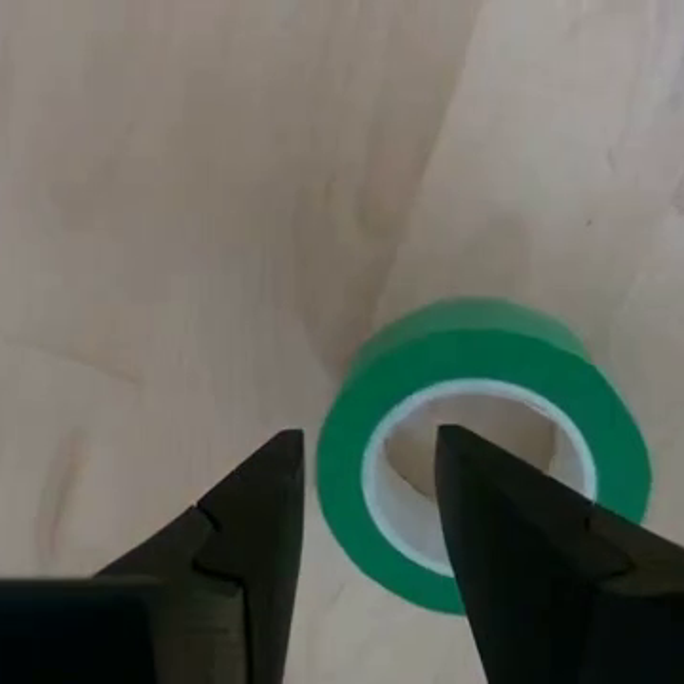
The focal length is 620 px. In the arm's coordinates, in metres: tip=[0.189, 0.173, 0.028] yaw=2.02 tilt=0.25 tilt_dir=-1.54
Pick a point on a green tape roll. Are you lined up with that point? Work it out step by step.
Green tape roll: pixel (477, 344)
Where the gripper would land: (374, 430)
Error right in the picture ≈ 0.018 m
Error up in the picture ≈ 0.018 m
Picture right, in the arm's axes = (cos(yaw), sin(yaw)) = (cos(2.02), sin(2.02)) = (-0.434, 0.901)
Picture up, in the arm's axes = (-sin(yaw), cos(yaw)) = (-0.901, -0.434)
Move = error right × picture right + error up × picture up = 0.018 × (-0.434, 0.901) + 0.018 × (-0.901, -0.434) = (-0.024, 0.008) m
Goal = tip + move = (0.189, 0.173) + (-0.024, 0.008) = (0.165, 0.181) m
Length of the move = √((-0.024)² + 0.008²) = 0.025 m
Lined up (within 0.02 m)? 0.025 ≥ 0.02, so no
